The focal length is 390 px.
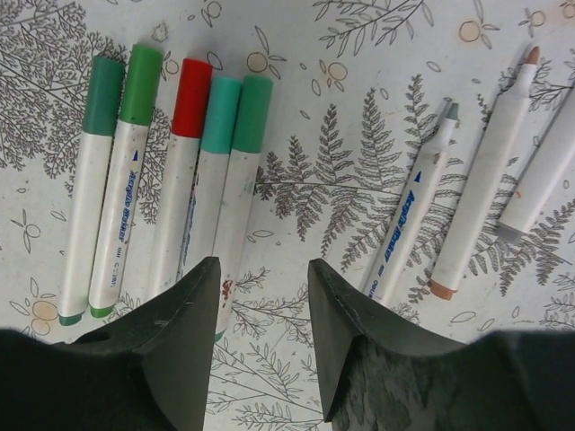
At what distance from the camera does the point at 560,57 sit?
168 millimetres

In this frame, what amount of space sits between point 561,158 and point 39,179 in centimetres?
22.6

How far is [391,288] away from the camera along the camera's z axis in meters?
0.178

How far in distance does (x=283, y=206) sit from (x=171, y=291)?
8.3cm

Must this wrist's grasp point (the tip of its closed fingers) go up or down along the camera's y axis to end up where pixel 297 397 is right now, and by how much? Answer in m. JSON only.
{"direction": "down", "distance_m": 0.077}

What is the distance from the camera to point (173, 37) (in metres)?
0.157

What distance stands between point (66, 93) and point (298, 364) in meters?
0.167

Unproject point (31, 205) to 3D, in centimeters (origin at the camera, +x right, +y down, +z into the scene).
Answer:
(-11.7, -0.5, 17.1)

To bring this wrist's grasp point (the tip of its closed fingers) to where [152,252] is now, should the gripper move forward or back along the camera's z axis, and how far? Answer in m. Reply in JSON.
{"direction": "forward", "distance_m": 0.026}

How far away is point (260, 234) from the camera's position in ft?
0.592

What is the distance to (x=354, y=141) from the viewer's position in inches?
6.77

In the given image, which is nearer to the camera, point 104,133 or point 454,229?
point 104,133

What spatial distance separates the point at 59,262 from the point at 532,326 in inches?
9.29

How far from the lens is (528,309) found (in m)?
0.199

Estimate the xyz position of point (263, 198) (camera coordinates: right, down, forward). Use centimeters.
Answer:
(-1.1, -0.7, 17.6)

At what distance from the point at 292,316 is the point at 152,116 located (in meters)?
0.114

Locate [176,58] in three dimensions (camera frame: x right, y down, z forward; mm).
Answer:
(-46, -65, 159)

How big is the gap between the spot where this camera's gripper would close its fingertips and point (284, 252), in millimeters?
36

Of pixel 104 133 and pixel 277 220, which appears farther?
pixel 277 220

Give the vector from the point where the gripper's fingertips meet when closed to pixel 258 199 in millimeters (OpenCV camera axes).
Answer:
(-4, -27, 28)

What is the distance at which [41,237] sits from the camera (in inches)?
6.88

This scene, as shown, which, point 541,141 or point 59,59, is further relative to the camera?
point 541,141

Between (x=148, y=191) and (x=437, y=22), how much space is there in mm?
142

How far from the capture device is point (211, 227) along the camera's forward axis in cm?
17.1

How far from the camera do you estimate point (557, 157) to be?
0.551 feet
